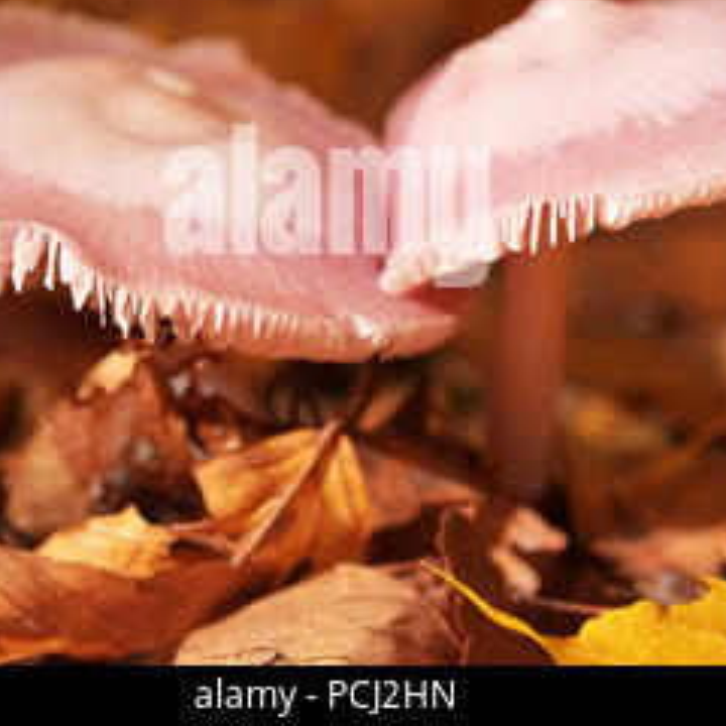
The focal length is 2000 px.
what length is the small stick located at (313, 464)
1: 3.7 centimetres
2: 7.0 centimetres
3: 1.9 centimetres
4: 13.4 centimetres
3
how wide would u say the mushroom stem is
0.6 centimetres
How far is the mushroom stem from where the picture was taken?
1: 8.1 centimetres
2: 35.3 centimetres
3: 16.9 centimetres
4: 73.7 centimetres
3
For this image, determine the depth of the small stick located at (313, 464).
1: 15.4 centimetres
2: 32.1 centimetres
1
